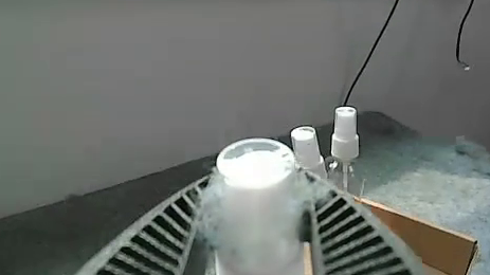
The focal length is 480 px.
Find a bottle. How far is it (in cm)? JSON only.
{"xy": [345, 138], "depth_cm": 40.2}
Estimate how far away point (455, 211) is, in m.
0.564
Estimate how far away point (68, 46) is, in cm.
46.0
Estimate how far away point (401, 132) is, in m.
0.793
